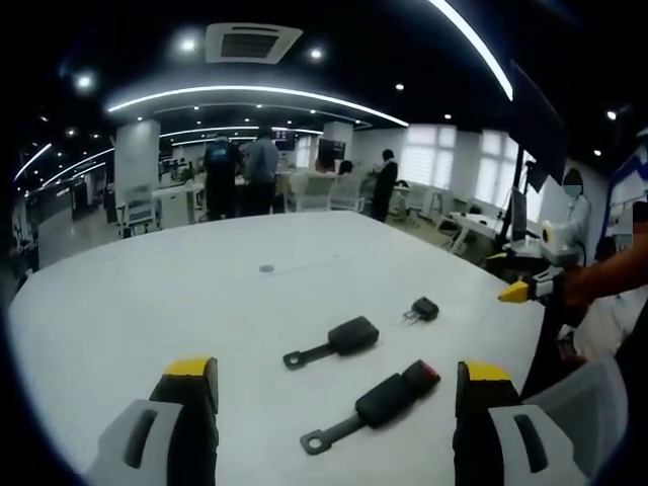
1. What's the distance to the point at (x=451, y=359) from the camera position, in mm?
319
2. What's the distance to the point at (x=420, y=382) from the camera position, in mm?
248
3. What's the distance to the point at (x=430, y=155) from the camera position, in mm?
4654
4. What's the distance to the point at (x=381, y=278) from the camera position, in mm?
580
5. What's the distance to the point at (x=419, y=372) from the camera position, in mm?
262
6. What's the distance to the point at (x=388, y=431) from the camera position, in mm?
204
